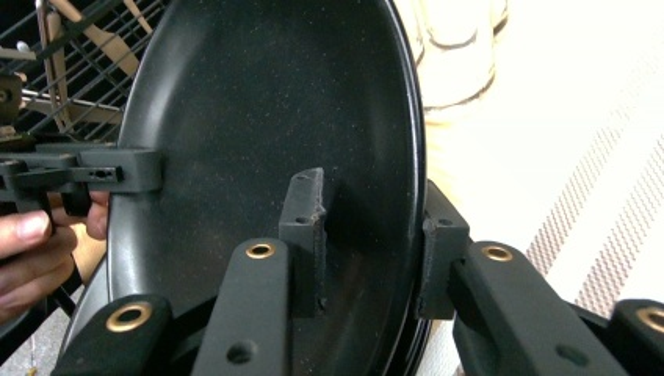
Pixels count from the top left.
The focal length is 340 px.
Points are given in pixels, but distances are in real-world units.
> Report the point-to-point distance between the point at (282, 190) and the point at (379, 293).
The segment joining the point at (282, 190) and the point at (379, 293) has a length of 7.5 centimeters.
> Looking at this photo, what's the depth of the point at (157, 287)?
Measured from the camera, the point at (157, 287) is 19.3 centimeters away.
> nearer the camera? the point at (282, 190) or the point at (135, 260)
In the depth comparison of the point at (282, 190) and the point at (135, 260), the closer one is the point at (282, 190).
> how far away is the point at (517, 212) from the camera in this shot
Along the camera's viewing axis, the point at (517, 212) is 16.0 centimeters out.
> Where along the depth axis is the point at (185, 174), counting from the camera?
The point at (185, 174) has a depth from the camera of 19.9 centimeters.
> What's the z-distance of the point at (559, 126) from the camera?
In this image, the depth of the point at (559, 126) is roughly 17.8 centimeters.
